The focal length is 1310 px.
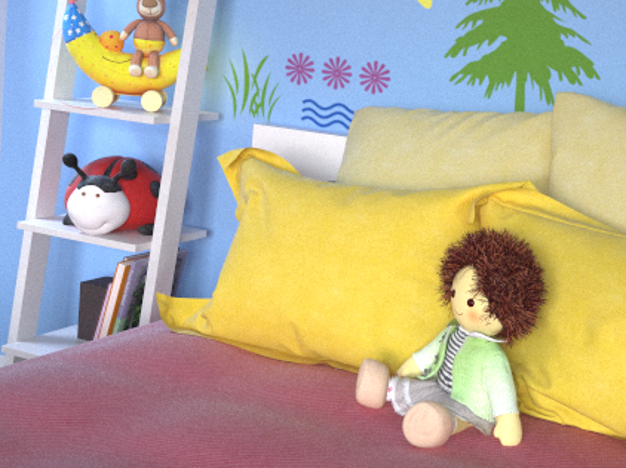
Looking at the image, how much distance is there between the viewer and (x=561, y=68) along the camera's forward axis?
2742 millimetres

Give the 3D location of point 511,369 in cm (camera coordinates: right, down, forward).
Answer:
(32, 22, 212)

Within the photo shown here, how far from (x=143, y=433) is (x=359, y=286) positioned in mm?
519

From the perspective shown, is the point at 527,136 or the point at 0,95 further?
the point at 0,95

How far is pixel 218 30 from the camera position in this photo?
3.13 m

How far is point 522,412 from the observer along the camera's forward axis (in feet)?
6.86

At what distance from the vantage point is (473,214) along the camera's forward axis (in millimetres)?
2229

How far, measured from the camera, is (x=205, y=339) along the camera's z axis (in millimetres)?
2408

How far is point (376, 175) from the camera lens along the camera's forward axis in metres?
2.60

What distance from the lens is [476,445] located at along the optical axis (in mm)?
1962

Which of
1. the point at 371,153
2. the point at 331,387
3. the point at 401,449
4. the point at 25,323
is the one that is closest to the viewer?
the point at 401,449

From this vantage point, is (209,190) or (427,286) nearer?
(427,286)

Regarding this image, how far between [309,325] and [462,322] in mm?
344

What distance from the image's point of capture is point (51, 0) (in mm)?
3363

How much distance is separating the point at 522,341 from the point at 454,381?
169 millimetres

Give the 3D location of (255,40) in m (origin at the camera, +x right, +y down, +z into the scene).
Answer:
(-0.13, -0.45, 3.09)

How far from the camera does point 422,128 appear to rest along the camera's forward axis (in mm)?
2636

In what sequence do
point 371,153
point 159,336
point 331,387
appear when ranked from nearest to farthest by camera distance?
point 331,387, point 159,336, point 371,153

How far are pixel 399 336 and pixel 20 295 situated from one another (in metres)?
1.22

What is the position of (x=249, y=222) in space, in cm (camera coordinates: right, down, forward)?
(-12, -2, 242)

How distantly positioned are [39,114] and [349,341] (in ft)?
4.92

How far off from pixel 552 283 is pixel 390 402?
0.32m

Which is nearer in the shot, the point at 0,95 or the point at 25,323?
the point at 25,323
